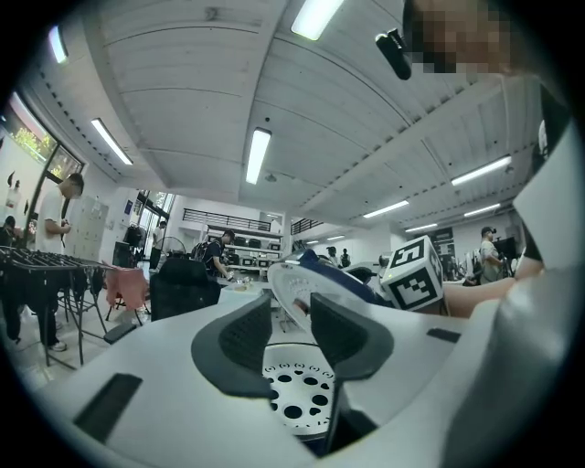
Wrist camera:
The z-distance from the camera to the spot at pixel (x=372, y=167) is 2.0 metres.
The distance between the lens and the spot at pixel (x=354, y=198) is 3.3 metres.
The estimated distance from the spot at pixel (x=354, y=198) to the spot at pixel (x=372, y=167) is 1.4 metres.
